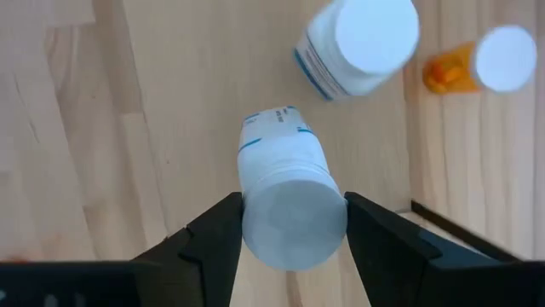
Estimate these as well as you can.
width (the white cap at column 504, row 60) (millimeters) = 47
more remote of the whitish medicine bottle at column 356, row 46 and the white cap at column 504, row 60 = white cap
